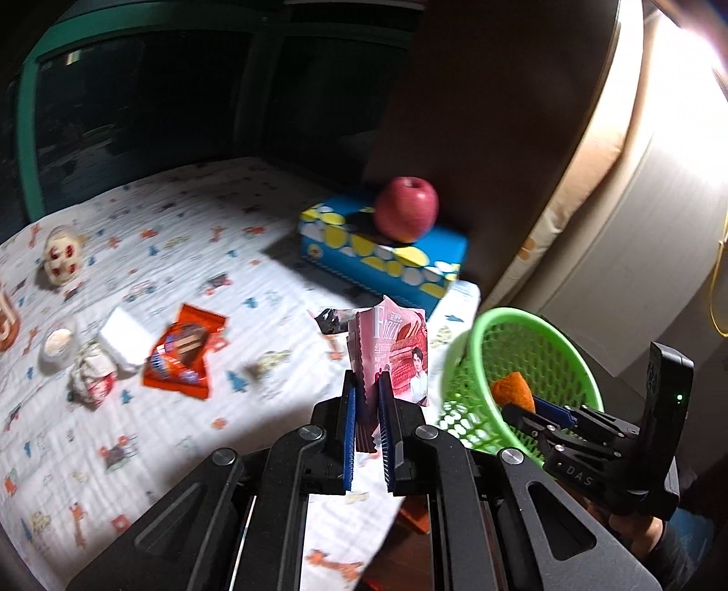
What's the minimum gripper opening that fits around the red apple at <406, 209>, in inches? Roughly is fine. 3 in
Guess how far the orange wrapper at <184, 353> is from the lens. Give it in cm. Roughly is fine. 25 cm
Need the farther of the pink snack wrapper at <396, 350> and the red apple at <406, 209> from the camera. the red apple
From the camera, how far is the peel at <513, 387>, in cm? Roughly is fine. 21 cm
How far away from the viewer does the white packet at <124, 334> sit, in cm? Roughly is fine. 21 cm
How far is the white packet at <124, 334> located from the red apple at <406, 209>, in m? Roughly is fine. 0.35 m
